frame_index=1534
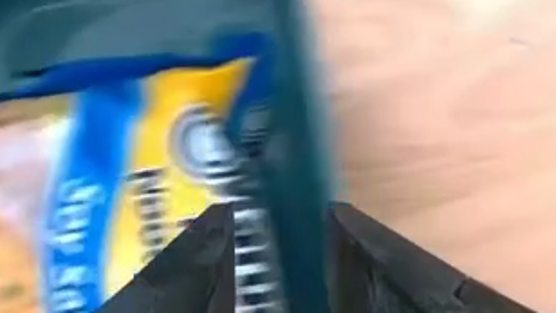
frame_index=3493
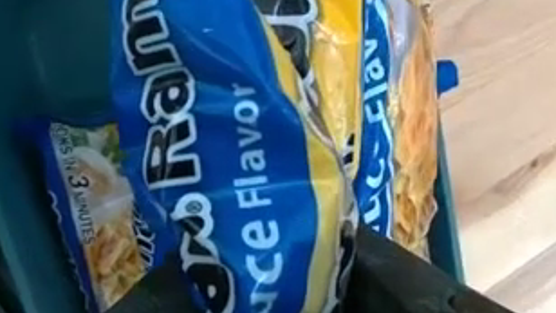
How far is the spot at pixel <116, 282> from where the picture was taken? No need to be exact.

I'd say 0.18 meters.

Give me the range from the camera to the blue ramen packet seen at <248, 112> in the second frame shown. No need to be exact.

That's 0.07 meters.

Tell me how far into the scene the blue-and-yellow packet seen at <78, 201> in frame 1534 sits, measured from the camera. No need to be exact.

The depth is 0.17 meters.

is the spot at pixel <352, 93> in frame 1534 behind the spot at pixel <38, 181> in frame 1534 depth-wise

yes

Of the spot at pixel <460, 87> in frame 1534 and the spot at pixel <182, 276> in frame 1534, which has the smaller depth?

Looks like the spot at pixel <182, 276> in frame 1534.

